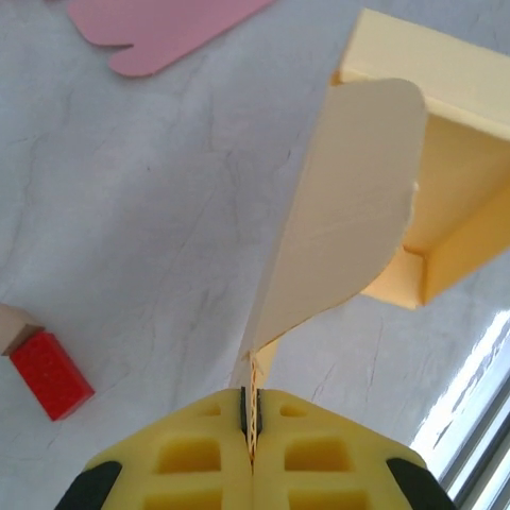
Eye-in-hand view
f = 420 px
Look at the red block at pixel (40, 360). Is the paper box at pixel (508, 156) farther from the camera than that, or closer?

closer

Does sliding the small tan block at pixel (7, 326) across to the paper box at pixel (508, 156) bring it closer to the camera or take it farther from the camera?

closer

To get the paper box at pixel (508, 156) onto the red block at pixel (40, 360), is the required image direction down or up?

down

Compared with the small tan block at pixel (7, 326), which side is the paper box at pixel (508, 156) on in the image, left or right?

right

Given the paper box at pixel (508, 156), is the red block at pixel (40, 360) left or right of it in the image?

left

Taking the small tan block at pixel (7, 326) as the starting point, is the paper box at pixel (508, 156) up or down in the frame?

up

